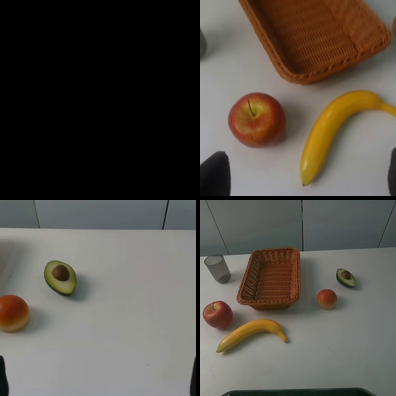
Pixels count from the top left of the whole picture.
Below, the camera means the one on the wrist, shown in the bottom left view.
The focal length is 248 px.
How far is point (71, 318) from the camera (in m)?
0.433
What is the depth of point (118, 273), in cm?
51.1
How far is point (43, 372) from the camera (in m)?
0.370
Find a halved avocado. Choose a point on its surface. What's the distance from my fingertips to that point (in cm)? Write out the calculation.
Where the fingertips would meet: at (96, 360), depth ≈ 12.0 cm
Halved avocado: at (60, 277), depth ≈ 44.4 cm
Forward = object depth - fingertip depth = 44.4 - 12.0 = 32.4 cm
Right of the fingertips ≈ -5.8 cm
Down from the fingertips ≈ -6.7 cm
Distance = sqrt(forward^2 + right^2 + down^2) = sqrt(32.4^2 + (-5.8)^2 + (-6.7)^2) = 33.6 cm
